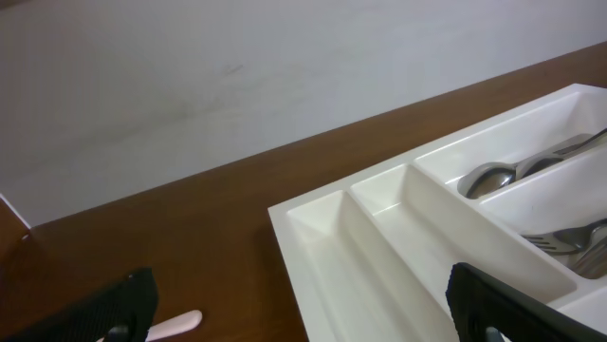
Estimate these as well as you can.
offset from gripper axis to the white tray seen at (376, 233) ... right 6.8 cm and down 10.8 cm
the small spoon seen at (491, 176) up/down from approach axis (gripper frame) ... down 8.7 cm
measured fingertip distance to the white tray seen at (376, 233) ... 20.9 cm
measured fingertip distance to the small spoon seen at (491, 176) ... 33.6 cm
